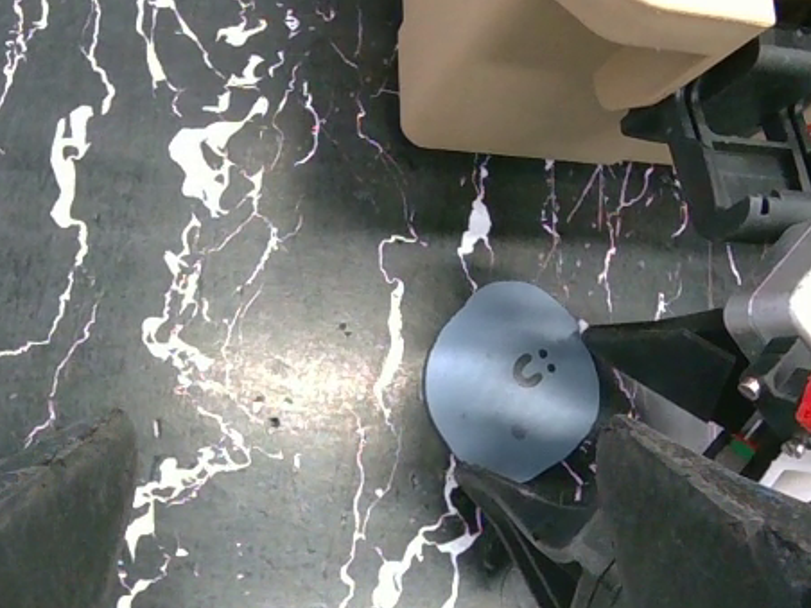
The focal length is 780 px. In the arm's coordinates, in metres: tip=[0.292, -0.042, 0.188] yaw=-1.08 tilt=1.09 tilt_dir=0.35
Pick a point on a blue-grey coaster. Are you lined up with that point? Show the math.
Blue-grey coaster: pixel (510, 381)
Where the gripper would land if lowered vertically: (253, 458)
Gap right in the image ≈ 0.113 m
Gap up in the image ≈ 0.036 m
Image right, in the arm's axes = (cos(yaw), sin(yaw)) = (cos(-1.08), sin(-1.08)) = (0.471, -0.882)
Image up, in the arm's axes = (-sin(yaw), cos(yaw)) = (0.882, 0.471)
Move = gap right · image right + gap up · image up = 0.113 · (0.471, -0.882) + 0.036 · (0.882, 0.471) = (0.085, -0.083) m
New position = tip + move = (0.292, -0.042) + (0.085, -0.083) = (0.377, -0.125) m
Distance to move = √(0.085² + (-0.083)²) = 0.119 m
Lined up (within 0.02 m)? 0.119 ≥ 0.02, so no
